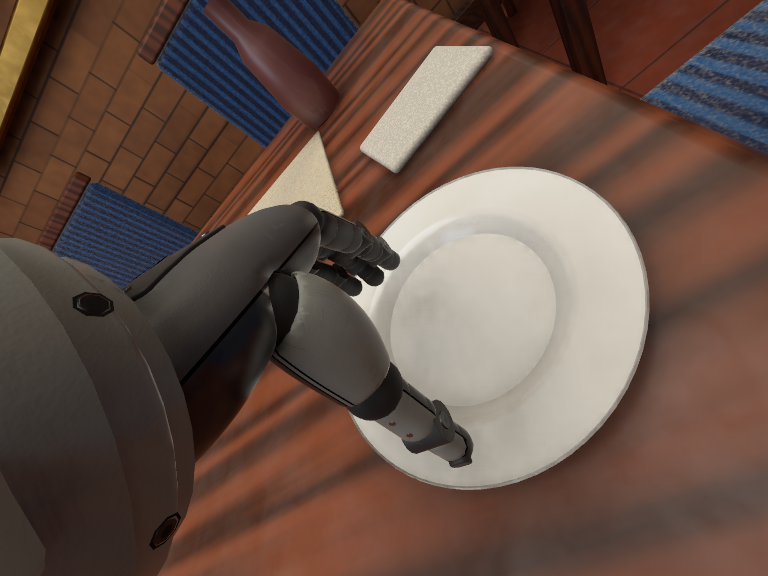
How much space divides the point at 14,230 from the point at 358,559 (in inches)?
110.68

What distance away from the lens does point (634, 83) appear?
1.017 meters

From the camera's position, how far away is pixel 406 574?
162 millimetres

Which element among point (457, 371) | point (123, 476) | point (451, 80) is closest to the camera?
point (123, 476)

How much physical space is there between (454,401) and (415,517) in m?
0.063

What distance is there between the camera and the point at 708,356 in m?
0.122

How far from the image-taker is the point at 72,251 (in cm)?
147.6

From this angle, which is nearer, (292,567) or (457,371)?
(457,371)

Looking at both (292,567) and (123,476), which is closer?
(123,476)

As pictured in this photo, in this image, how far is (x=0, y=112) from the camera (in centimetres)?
146.1

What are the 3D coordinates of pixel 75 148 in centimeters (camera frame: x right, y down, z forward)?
(-161.4, -73.0, 170.9)

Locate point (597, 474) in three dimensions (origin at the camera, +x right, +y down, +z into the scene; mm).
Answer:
(85, 74, 129)

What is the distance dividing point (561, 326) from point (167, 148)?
7.375 feet

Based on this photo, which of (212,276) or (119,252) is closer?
(212,276)

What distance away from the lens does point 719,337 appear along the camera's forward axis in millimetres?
122

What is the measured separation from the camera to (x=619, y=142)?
177 millimetres

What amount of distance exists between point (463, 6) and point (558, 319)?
7.008 ft

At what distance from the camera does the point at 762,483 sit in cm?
10.3

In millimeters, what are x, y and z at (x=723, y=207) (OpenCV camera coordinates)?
(141, -34, 136)

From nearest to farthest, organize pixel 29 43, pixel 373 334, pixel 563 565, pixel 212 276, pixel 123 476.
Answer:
1. pixel 123 476
2. pixel 212 276
3. pixel 373 334
4. pixel 563 565
5. pixel 29 43

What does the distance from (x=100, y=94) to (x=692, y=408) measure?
230.2 centimetres

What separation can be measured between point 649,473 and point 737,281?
80mm

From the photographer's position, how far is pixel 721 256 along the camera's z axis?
0.130 meters
